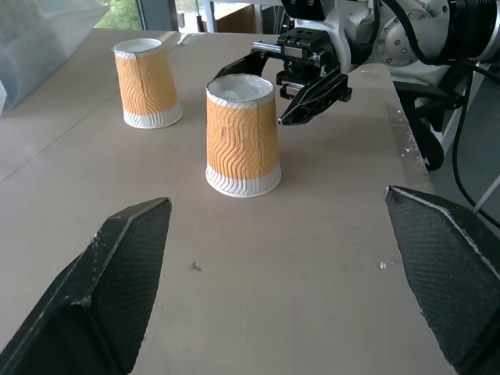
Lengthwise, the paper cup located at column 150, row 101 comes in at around 10 cm.
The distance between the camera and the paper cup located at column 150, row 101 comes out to 37 cm.
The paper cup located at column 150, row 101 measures 6 cm across.
